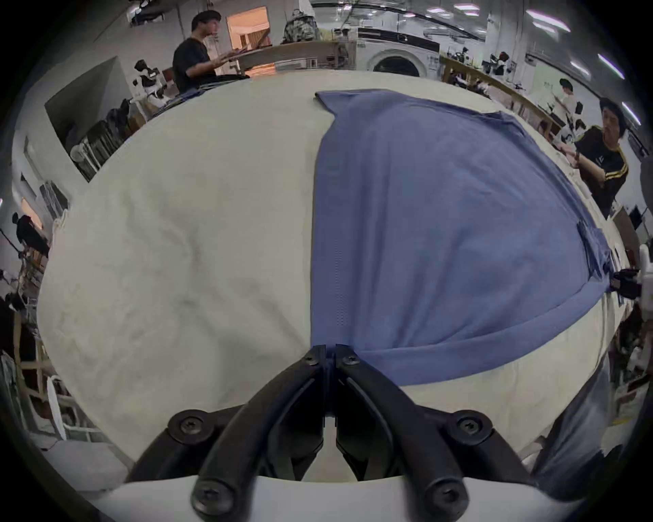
Which of the surface at (315, 121) and the surface at (471, 284) is at the greater distance from the camera?
I'd go with the surface at (315, 121).
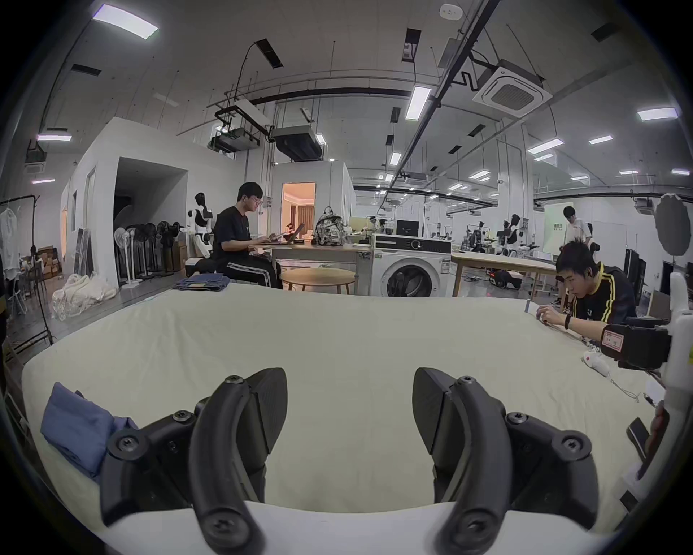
Which of the surface at (173, 278) and the surface at (235, 256) is at the greater distance from the camera?
I'd go with the surface at (173, 278).
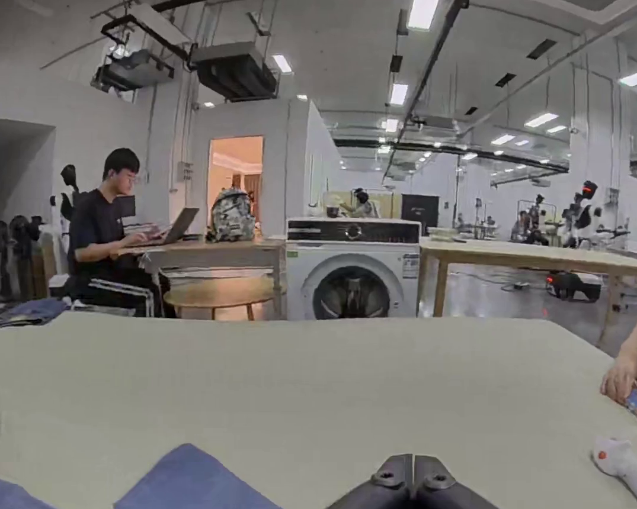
Which of the surface at (200, 84) and the surface at (624, 231) is at the greater distance from the camera?
I'd go with the surface at (200, 84).
